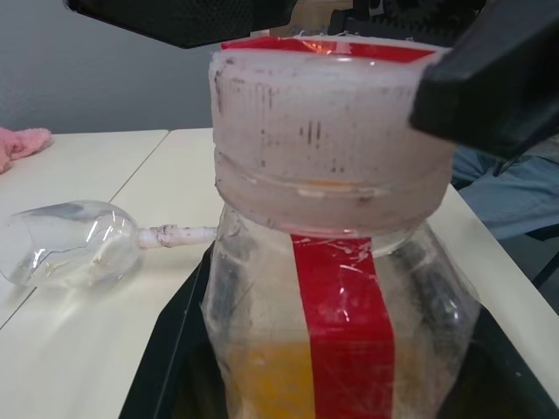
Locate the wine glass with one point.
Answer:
(70, 244)

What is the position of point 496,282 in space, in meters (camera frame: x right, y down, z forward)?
(0.162, 0.053, 0.258)

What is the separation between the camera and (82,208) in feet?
0.909

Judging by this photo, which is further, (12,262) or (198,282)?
(12,262)

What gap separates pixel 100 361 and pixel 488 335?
230mm

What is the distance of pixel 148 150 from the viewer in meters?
0.548

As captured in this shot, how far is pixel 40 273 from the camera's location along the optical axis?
0.865 ft

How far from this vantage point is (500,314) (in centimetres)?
23.3

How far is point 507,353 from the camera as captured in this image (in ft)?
0.202

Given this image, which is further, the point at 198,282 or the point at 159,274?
the point at 159,274

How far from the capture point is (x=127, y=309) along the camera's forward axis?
0.254 m

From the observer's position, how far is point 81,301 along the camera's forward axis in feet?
0.867

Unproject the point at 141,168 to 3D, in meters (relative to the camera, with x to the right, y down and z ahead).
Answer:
(-0.195, -0.063, 0.486)

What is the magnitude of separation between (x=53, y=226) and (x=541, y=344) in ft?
1.148

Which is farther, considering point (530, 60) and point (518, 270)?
point (518, 270)

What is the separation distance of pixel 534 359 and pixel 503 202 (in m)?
0.814

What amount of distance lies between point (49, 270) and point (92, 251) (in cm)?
3.3

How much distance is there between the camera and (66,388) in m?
0.206
